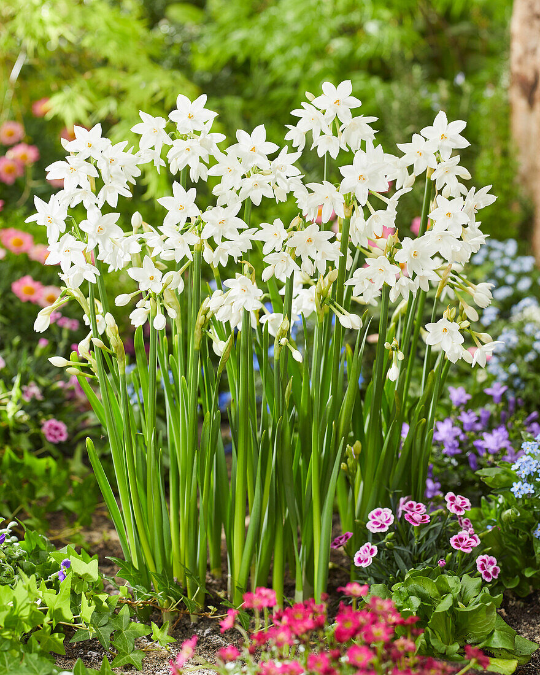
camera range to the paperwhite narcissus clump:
65.5 centimeters
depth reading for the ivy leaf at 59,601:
67.1 centimeters
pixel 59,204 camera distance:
66.2 centimeters
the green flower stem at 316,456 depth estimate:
71.4 centimeters
